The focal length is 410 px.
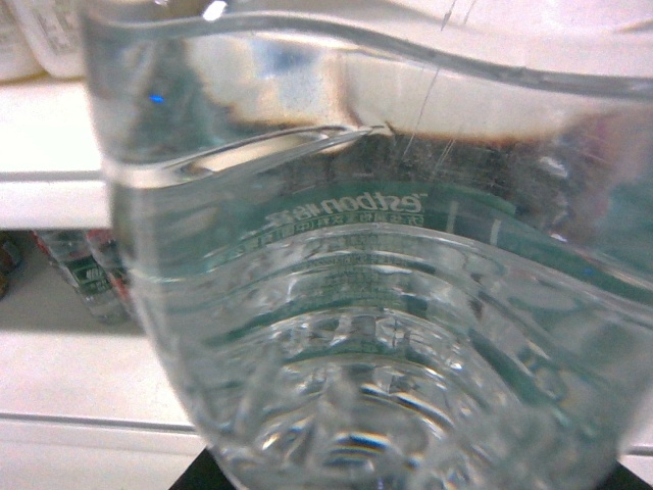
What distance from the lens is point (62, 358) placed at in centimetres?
45.7

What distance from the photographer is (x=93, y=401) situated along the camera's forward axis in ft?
1.362

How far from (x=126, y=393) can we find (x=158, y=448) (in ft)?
0.221

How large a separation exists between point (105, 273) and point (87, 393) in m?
0.126

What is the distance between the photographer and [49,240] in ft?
1.365

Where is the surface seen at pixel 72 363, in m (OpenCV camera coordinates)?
(-0.290, 0.123, 0.451)

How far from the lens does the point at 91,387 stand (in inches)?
16.83

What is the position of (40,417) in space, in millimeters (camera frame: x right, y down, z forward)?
(-296, 165, 410)

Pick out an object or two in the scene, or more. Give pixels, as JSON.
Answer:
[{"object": "clear ribbed water bottle", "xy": [388, 306]}]

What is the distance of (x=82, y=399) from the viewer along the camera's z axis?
1.371 ft

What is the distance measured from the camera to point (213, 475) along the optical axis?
0.080 meters

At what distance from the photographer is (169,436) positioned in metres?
0.391

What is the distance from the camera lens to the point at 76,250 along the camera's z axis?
1.396ft

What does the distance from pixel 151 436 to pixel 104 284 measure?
0.577 feet

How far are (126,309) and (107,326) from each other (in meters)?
0.047
